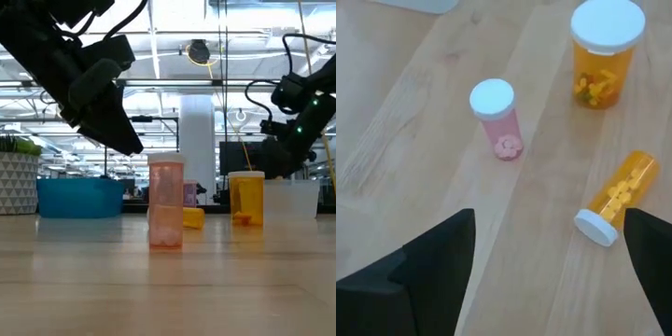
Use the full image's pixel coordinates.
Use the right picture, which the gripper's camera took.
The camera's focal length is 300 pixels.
| the tipped orange bottle at column 618, row 198 distance from viewpoint | 18.7 cm |
| the tipped orange bottle at column 618, row 198 horizontal offset from tool tip | right 4.8 cm |
